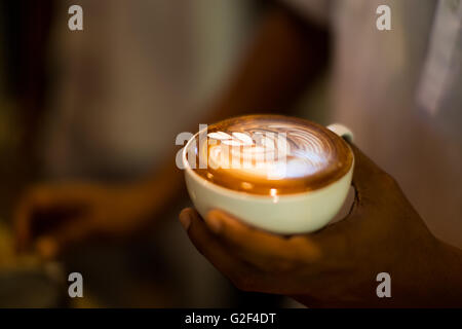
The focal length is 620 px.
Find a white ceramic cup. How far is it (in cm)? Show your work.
Location: (272, 206)
Opposite edges: (190, 195), (344, 199)
Apparent size = √((344 - 190)² + (199 - 195)²) = 154 px
Actual size ≈ 9.2 cm
Distance = focal length · actual size / apparent size = 620 · 9.2 / 154 = 37.0 cm
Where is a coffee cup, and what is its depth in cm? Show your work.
Location: (276, 193)
Opposite edges: (186, 179), (352, 173)
Apparent size = √((352 - 186)² + (179 - 173)²) = 166 px
Actual size ≈ 10.1 cm
Distance = focal length · actual size / apparent size = 620 · 10.1 / 166 = 37.7 cm
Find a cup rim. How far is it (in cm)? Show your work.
Location: (252, 194)
Opposite edges: (184, 170), (348, 174)
Apparent size = √((348 - 184)² + (174 - 170)²) = 164 px
Actual size ≈ 9.7 cm
Distance = focal length · actual size / apparent size = 620 · 9.7 / 164 = 36.7 cm
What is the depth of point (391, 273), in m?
0.412
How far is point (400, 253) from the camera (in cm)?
40.5
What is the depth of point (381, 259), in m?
0.400
